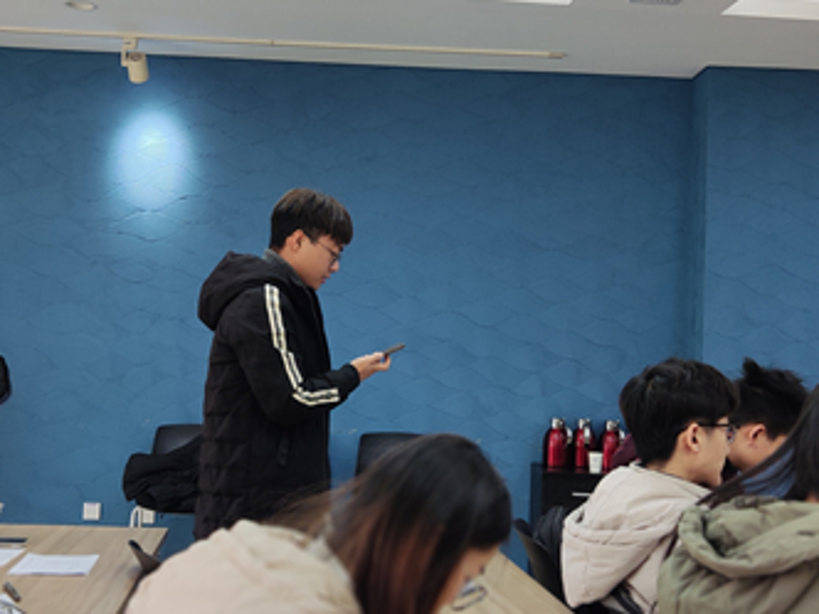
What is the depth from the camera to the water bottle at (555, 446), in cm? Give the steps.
Opposite edges: (556, 417), (556, 469)
Real size across the line of sight ≈ 26.9 cm
Size in pixels = 469 - 417 = 52 px
Focal length ≈ 1070 px
Distance from the camera = focal length · real size / size in pixels = 1070 · 26.9 / 52 = 553.5 cm
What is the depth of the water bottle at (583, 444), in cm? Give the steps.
Opposite edges: (585, 418), (580, 471)
Real size across the line of sight ≈ 27.4 cm
Size in pixels = √((585 - 580)² + (471 - 418)²) = 53 px
Distance from the camera = focal length · real size / size in pixels = 1070 · 27.4 / 53 = 553.2 cm
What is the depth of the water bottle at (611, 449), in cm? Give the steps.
Opposite edges: (610, 419), (609, 472)
Real size across the line of sight ≈ 27.3 cm
Size in pixels = √((610 - 609)² + (472 - 419)²) = 53 px
Distance from the camera = focal length · real size / size in pixels = 1070 · 27.3 / 53 = 551.2 cm
